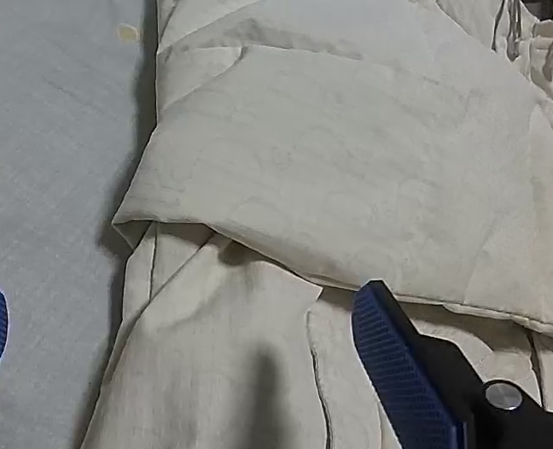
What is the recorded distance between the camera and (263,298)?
0.530 feet

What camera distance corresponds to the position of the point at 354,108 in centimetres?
21.6

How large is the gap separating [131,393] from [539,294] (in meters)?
0.202

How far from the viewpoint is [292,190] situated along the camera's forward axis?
0.184m

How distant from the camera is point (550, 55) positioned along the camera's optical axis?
38.9 cm

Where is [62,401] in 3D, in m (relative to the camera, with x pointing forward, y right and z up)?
(0.156, -0.067, -0.060)

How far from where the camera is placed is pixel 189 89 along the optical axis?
7.69 inches

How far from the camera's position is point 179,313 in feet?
0.485

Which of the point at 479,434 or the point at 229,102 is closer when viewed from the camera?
the point at 479,434

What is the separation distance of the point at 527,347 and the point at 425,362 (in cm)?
21.3

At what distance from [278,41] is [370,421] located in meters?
0.163

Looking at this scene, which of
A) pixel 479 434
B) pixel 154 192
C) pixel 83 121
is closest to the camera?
pixel 479 434

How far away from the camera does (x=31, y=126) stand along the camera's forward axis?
19.2cm

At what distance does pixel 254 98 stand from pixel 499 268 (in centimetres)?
13.3

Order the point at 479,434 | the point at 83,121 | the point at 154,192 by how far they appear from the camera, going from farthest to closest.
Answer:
the point at 83,121, the point at 154,192, the point at 479,434

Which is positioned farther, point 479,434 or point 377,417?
point 377,417

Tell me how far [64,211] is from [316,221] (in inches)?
3.63

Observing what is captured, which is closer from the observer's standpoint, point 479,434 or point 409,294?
point 479,434

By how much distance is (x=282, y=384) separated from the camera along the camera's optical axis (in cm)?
14.5

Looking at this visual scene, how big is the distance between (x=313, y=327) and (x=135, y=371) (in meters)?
0.064

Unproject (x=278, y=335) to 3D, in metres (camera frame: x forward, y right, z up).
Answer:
(0.155, 0.001, -0.033)

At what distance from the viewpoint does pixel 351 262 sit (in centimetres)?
18.3

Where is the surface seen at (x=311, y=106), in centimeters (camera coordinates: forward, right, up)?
(20.8, 1.5, 4.7)
